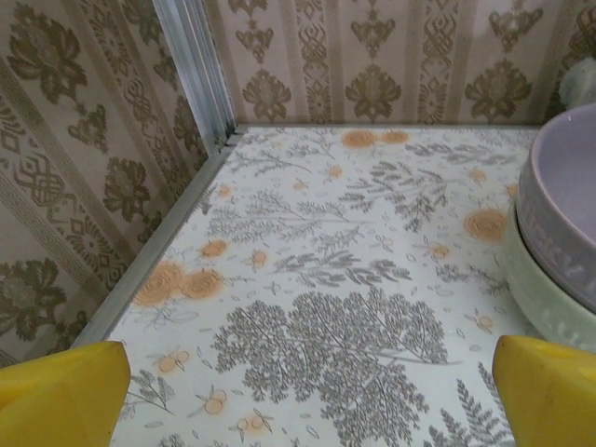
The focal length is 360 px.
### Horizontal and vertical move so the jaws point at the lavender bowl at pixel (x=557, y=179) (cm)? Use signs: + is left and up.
[-15.1, 0.2]

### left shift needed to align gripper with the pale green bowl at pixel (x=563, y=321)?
No

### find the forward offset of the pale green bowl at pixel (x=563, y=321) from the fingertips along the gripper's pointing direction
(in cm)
6.7

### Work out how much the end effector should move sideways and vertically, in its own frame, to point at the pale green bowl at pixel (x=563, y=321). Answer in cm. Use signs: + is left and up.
[-12.5, -4.7]

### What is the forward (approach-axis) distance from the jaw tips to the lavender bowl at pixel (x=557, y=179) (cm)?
13.6

